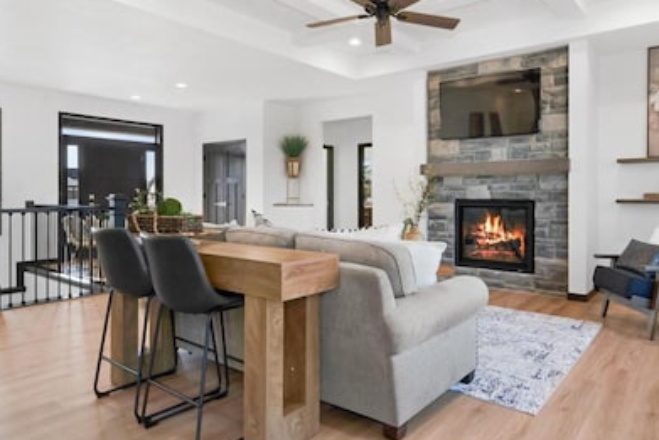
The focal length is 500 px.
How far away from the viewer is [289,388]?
2.45m

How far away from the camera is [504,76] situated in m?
5.48

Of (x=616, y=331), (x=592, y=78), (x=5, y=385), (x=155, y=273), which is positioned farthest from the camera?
(x=592, y=78)

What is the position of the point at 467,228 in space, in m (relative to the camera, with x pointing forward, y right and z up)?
(5.97, 1.71, -0.10)

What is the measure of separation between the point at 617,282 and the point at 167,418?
138 inches

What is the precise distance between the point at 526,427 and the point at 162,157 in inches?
317

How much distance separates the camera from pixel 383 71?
637cm

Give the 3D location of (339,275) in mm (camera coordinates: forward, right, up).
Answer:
(2348, 56, -258)

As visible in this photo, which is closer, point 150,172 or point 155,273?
point 155,273

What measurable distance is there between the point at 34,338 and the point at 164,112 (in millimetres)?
5804

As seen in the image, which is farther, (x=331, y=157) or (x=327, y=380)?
(x=331, y=157)

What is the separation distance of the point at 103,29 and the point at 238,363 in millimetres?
3574

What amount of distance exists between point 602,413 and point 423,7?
3.76 m

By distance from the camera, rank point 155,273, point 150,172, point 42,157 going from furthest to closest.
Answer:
1. point 150,172
2. point 42,157
3. point 155,273

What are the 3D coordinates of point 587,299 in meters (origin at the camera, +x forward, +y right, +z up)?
(4.99, 2.69, -0.82)

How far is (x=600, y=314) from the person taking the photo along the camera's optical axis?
174 inches

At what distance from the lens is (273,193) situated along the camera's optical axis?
27.2ft

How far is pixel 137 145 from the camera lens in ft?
29.2

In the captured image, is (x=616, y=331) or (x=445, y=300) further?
(x=616, y=331)

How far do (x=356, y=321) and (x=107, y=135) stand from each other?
7.44 metres

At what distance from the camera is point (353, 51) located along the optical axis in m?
6.36

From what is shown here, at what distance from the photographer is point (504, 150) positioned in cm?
555

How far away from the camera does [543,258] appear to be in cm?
530
